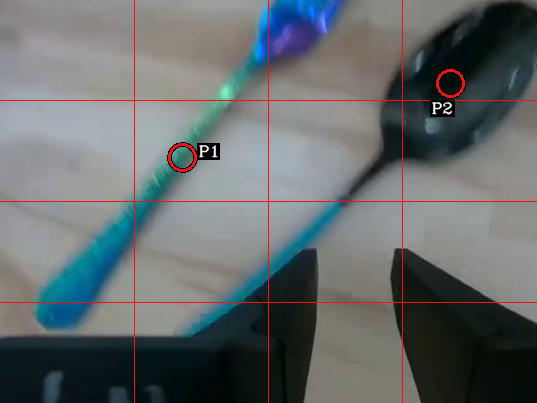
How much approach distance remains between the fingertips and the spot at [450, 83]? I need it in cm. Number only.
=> 4.2
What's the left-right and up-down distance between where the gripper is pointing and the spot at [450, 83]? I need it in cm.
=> right: 3.6 / up: 5.1
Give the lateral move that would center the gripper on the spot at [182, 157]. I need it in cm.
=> left: 7.1
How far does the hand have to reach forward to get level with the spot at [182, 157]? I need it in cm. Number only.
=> 5.9
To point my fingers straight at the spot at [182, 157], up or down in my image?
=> up
